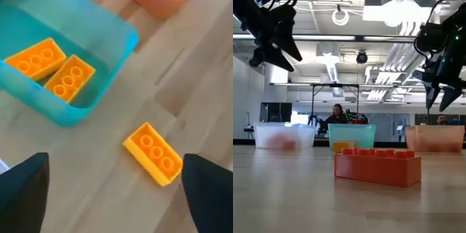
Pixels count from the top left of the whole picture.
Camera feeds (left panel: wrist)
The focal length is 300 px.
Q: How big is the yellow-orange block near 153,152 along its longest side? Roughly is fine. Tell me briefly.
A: Roughly 3 in.
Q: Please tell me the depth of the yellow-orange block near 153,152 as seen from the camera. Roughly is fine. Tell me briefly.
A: That's 13 in.
